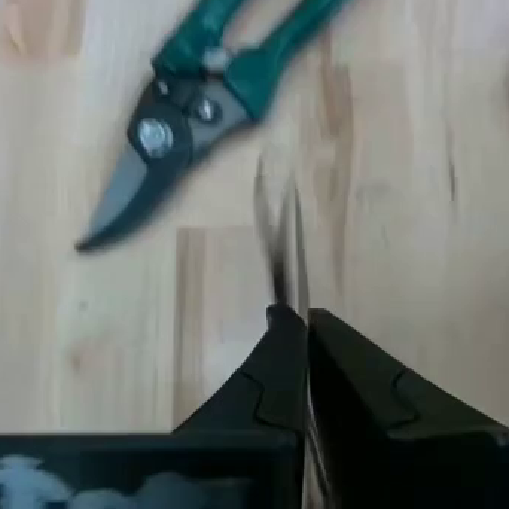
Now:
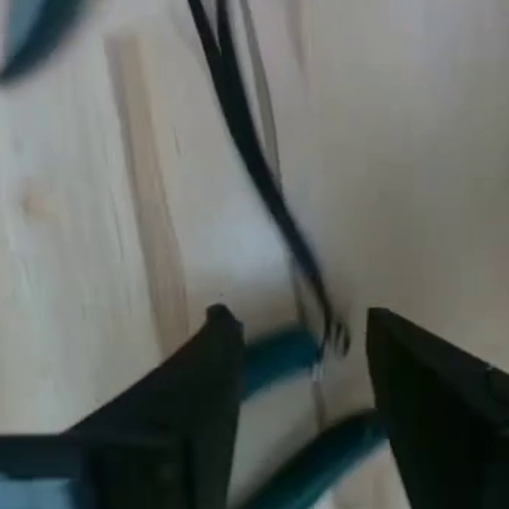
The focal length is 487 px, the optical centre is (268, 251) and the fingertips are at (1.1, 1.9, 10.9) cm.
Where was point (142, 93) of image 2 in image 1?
[199, 280]
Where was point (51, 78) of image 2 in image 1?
[125, 255]
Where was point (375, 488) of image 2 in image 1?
out of view
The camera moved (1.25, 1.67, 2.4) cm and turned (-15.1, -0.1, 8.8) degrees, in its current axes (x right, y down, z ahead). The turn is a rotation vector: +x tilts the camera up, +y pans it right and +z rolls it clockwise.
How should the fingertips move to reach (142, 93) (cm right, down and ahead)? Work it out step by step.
Match in image 1: (199, 280)
Lens distortion: small
Corrected for the turn = (199, 280) rotated by (15.1, 0.1, -8.8) degrees = (194, 161)
Disparity in y = 161 − 93 = 68 px
Pixels from centre = 161 − 251 = -90 px
Depth = (focal length × move down − pixels from centre × move ahead) / disparity = (487 × 1.67 − (-90) × 2.4) / 68 = (813.29 − (-216)) / 68 = 1029.29 / 68 = 15.1 cm
Right of the camera = (x − centre x) × depth / focal length = (142 − 268) × 15.1 / 487 = -3.9 cm
Down from the camera = (y − centre y) × depth / focal length = (93 − 251) × 15.1 / 487 = -4.9 cm
Offset = (right, down, depth) − fingertips = (-3.9, -4.9, 15.1) − (1.1, 1.9, 10.9) = (-5.0, -6.8, 4.2) cm
Between the fingers? no
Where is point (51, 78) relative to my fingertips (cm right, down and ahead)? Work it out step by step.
Match in image 1: (125, 255)
Lens distortion: small
Corrected for the turn = (125, 255) rotated by (15.1, 0.1, -8.8) degrees = (114, 147)
Disparity in y = 147 − 78 = 69 px
Pixels from centre = 147 − 251 = -104 px
Depth = (focal length × move down − pixels from centre × move ahead) / disparity = (487 × 1.67 − (-104) × 2.4) / 69 = (813.29 − (-249.6)) / 69 = 1062.89 / 69 = 15.4 cm
Right of the camera = (x − centre x) × depth / focal length = (51 − 268) × 15.4 / 487 = -6.9 cm
Down from the camera = (y − centre y) × depth / focal length = (78 − 251) × 15.4 / 487 = -5.5 cm
Offset = (right, down, depth) − fingertips = (-6.9, -5.5, 15.4) − (1.1, 1.9, 10.9) = (-8.0, -7.4, 4.5) cm
Between the fingers? no
